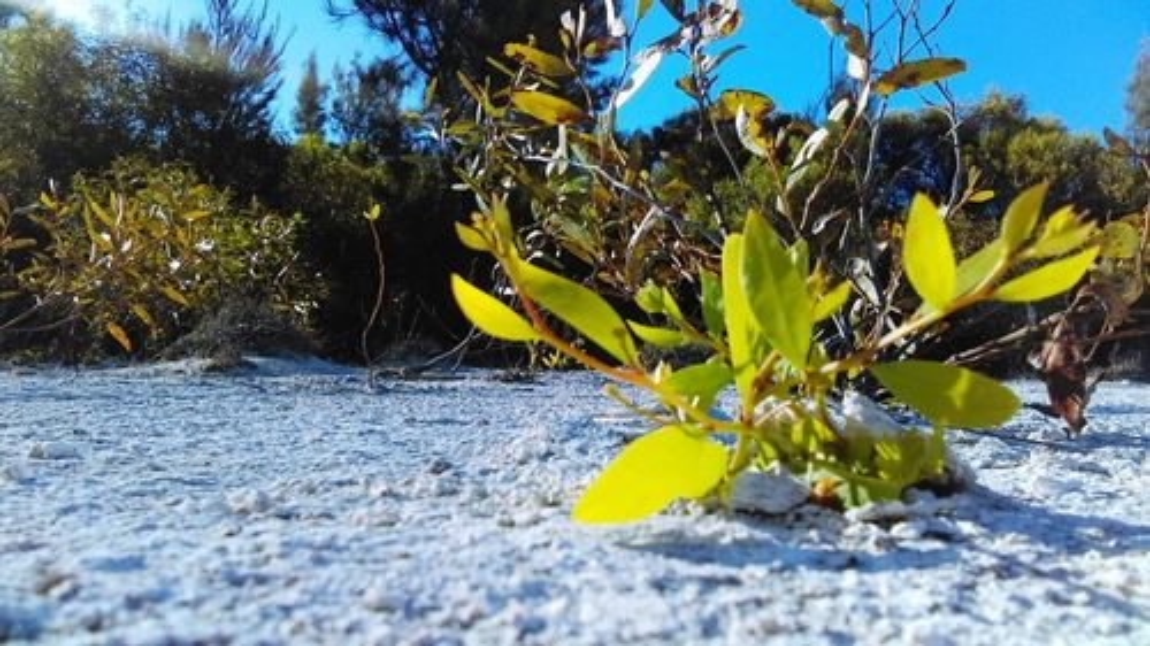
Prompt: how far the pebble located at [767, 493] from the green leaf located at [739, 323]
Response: approximately 2.0 inches

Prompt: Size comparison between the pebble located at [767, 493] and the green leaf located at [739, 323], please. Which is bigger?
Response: the green leaf

